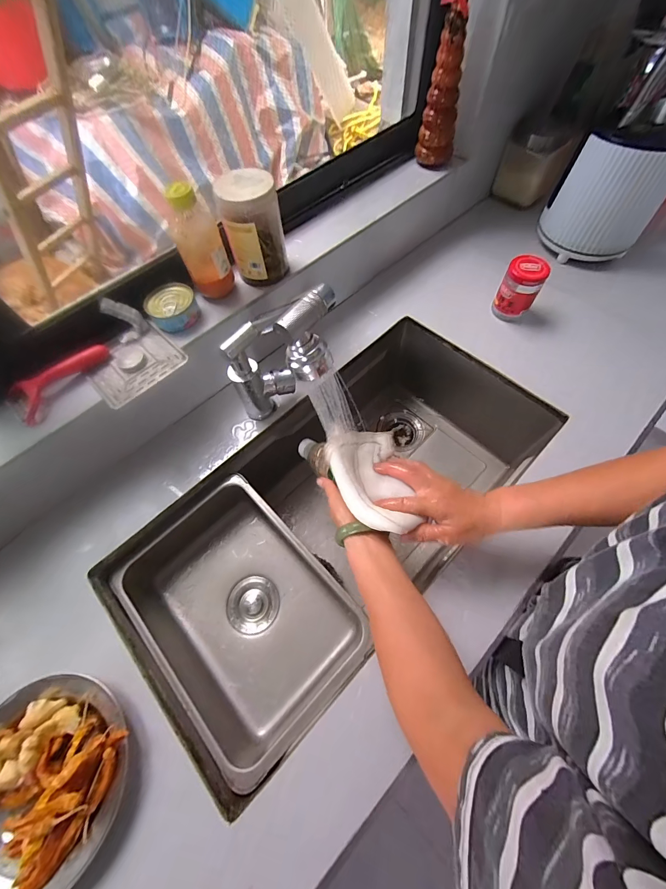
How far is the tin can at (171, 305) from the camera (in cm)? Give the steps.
Opposite edges: (148, 317), (194, 293)
Physical size ≈ 7.9 cm
Size in the image = √((194 - 148)² + (317 - 293)²) = 52 px
Focal length ≈ 340 px
Distance from the camera = focal length · physical size / size in the image = 340 · 7.9 / 52 = 51.7 cm
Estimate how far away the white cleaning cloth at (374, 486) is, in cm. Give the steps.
Opposite edges: (355, 431), (396, 535)
Physical size ≈ 15.1 cm
Size in the image = √((396 - 355)² + (535 - 431)²) = 112 px
Distance from the camera = focal length · physical size / size in the image = 340 · 15.1 / 112 = 45.8 cm
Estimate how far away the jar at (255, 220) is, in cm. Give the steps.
Opposite edges: (239, 169), (265, 286)
Physical size ≈ 18.0 cm
Size in the image = √((265 - 239)² + (286 - 169)²) = 120 px
Distance from the camera = focal length · physical size / size in the image = 340 · 18.0 / 120 = 51.0 cm
